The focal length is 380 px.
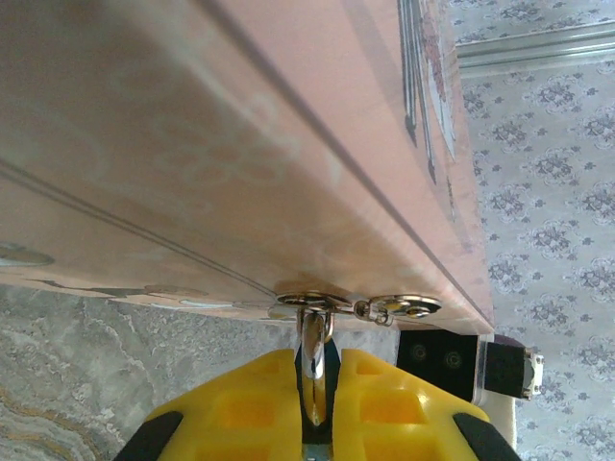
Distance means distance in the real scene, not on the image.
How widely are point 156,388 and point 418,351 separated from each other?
0.418 ft

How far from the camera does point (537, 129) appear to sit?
60.8 centimetres

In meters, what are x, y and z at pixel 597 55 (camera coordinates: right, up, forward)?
(0.437, 0.270, 0.573)

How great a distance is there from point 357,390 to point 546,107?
0.690 m

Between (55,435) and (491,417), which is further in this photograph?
(491,417)

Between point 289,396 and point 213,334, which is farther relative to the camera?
point 213,334

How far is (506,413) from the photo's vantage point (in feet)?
0.571

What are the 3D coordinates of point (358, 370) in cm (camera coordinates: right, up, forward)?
(1.0, -2.9, 7.9)

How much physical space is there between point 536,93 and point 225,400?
2.334ft

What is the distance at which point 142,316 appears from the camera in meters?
0.155

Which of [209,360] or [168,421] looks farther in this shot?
[209,360]

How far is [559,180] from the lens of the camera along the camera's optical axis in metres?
0.590

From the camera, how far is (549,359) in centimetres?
57.8

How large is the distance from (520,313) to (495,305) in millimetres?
38

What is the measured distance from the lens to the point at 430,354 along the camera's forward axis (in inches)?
7.52

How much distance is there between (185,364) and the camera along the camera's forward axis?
17.9 cm

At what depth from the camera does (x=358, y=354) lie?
8.6 cm
